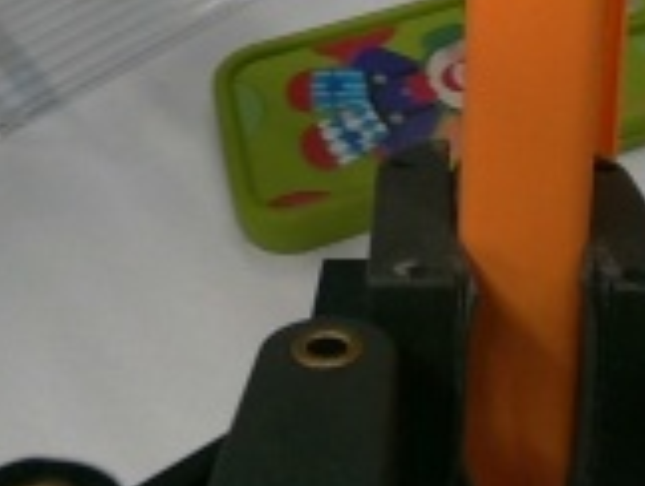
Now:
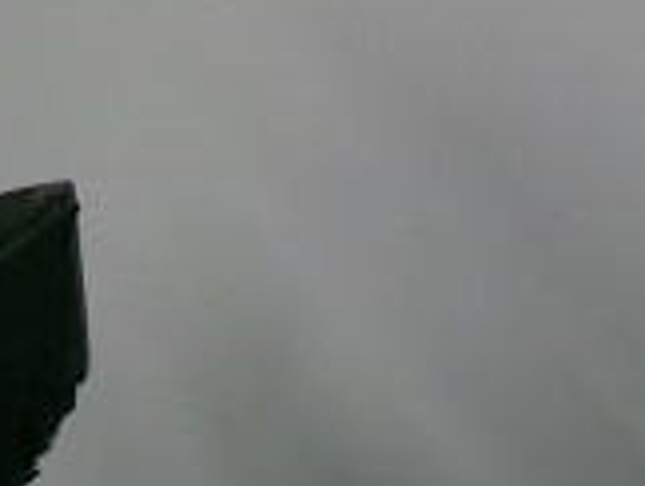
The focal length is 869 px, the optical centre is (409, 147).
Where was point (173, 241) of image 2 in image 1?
out of view
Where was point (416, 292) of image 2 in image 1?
out of view
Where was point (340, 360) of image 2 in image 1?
out of view
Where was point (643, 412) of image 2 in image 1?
out of view
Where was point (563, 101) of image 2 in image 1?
out of view
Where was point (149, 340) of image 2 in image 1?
out of view
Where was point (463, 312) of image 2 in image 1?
out of view
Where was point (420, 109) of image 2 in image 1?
out of view
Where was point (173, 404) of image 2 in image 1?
out of view
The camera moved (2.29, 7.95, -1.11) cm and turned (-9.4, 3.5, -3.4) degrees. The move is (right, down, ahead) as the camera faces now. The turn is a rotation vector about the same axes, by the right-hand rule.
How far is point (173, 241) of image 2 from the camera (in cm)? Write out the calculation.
In image 1: out of view, so can't triangulate
Depth ≈ 15.6 cm
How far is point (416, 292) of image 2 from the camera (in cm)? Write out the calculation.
In image 1: out of view, so can't triangulate
Depth ≈ 14.7 cm
